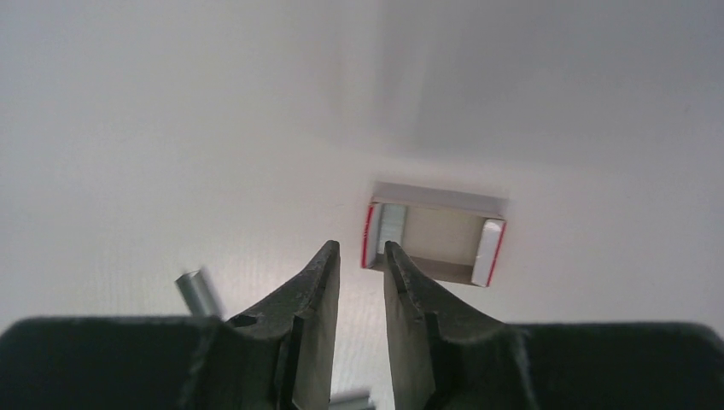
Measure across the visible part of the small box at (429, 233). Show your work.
Actual size ≈ 6.9 cm
Edge pixels: (366, 224), (500, 243)
Size in the image = √((500 - 366)² + (243 - 224)²) = 135 px
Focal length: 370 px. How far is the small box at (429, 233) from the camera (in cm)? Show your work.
Depth = focal length × actual size / size in the image = 370 × 6.9 / 135 = 18.9 cm
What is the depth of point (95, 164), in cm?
20.3
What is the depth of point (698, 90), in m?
0.163
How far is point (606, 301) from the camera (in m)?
0.197
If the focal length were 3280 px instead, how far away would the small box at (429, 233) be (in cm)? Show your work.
Depth = focal length × actual size / size in the image = 3280 × 6.9 / 135 = 167.6 cm
